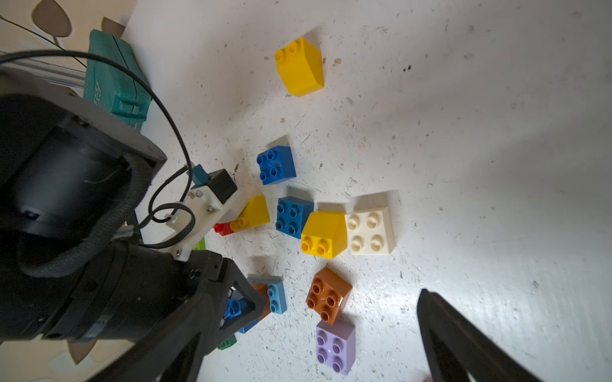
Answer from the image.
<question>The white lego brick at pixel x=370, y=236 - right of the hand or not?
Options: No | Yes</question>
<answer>Yes</answer>
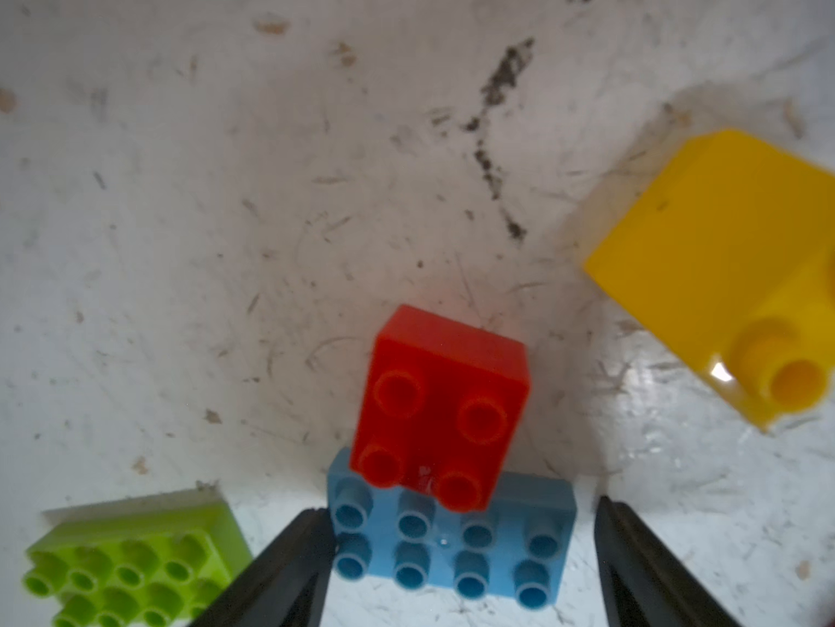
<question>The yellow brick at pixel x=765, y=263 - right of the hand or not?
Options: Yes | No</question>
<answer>Yes</answer>
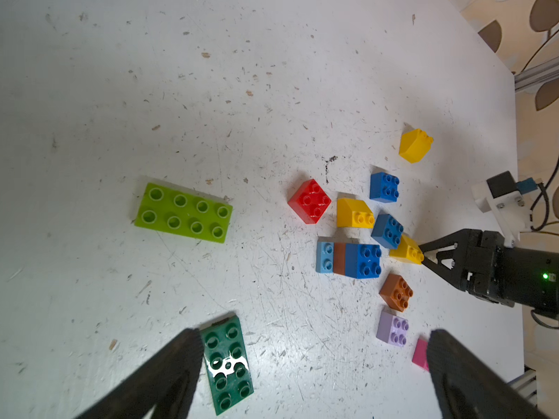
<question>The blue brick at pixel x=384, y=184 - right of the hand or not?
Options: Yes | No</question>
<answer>Yes</answer>
